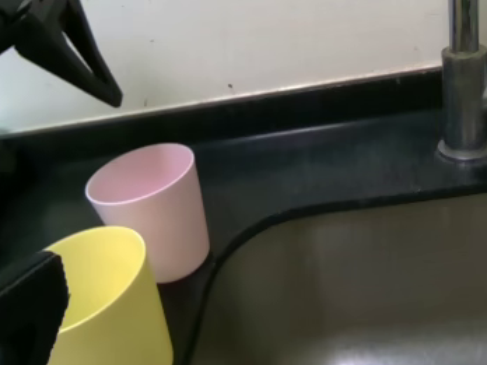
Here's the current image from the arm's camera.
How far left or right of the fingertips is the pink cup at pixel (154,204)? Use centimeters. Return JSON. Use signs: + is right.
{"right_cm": -9.3}
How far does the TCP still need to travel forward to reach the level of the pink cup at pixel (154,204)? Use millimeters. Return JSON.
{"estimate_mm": 174}
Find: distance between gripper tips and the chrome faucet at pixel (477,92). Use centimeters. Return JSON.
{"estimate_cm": 34.3}
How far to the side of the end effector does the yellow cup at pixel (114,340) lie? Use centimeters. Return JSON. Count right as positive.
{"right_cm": -8.6}
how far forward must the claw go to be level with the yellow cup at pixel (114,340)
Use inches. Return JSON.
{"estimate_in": 3.0}
